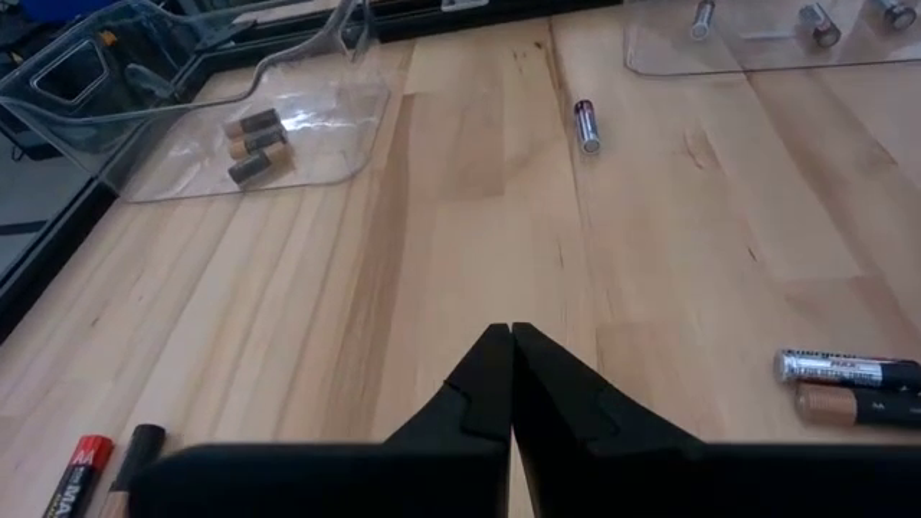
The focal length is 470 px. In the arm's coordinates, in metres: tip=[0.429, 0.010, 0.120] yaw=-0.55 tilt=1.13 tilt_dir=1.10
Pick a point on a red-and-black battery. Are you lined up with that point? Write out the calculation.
Red-and-black battery: at (72, 488)
Spot straight below the gripper: (535, 504)
Error right in the image: about -0.218 m
Error up in the image: about 0.014 m
Image right, in the arm's axes = (cos(yaw), sin(yaw)) = (cos(-0.55), sin(-0.55)) = (0.853, -0.523)
Image up, in the arm's axes = (-sin(yaw), cos(yaw)) = (0.523, 0.853)
Move = error right * image right + error up * image up = -0.218 * (0.853, -0.523) + 0.014 * (0.523, 0.853) = (-0.179, 0.126) m
New position = tip + move = (0.429, 0.010) + (-0.179, 0.126) = (0.250, 0.136) m
Length of the move = sqrt((-0.179)^2 + 0.126^2) = 0.219 m
Lined up (within 0.02 m)? 0.219 >= 0.02, so no
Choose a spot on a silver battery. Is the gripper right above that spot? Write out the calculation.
Silver battery: at (586, 127)
Spot straight below the gripper: (535, 504)
Error right in the image: about 0.062 m
Error up in the image: about 0.235 m
Image right, in the arm's axes = (cos(yaw), sin(yaw)) = (cos(-0.55), sin(-0.55)) = (0.853, -0.523)
Image up, in the arm's axes = (-sin(yaw), cos(yaw)) = (0.523, 0.853)
Move = error right * image right + error up * image up = 0.062 * (0.853, -0.523) + 0.235 * (0.523, 0.853) = (0.176, 0.168) m
New position = tip + move = (0.429, 0.010) + (0.176, 0.168) = (0.605, 0.178) m
Length of the move = sqrt(0.176^2 + 0.168^2) = 0.243 m
Lined up (within 0.02 m)? 0.243 >= 0.02, so no
